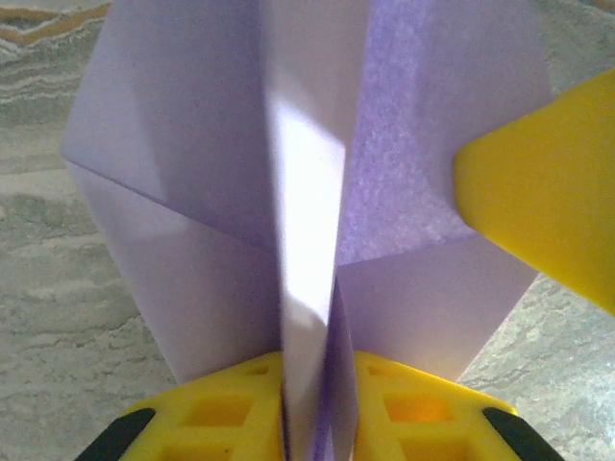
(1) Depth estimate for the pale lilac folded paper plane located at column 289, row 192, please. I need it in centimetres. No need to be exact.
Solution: approximately 6 centimetres
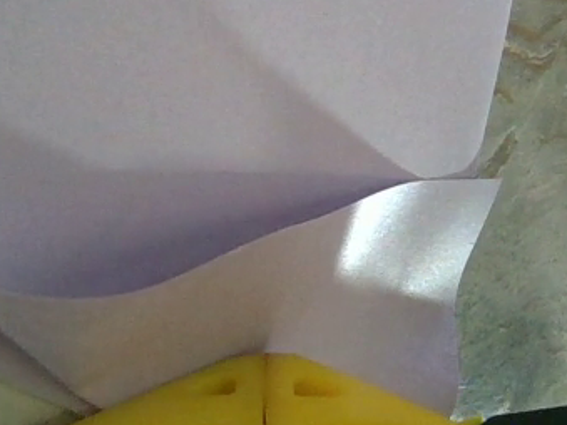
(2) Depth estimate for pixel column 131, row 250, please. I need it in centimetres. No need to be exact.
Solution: approximately 7 centimetres
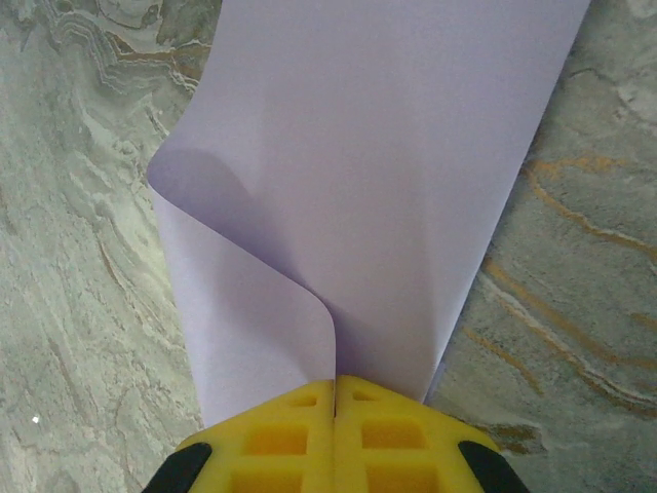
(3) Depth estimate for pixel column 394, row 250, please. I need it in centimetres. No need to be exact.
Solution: approximately 9 centimetres
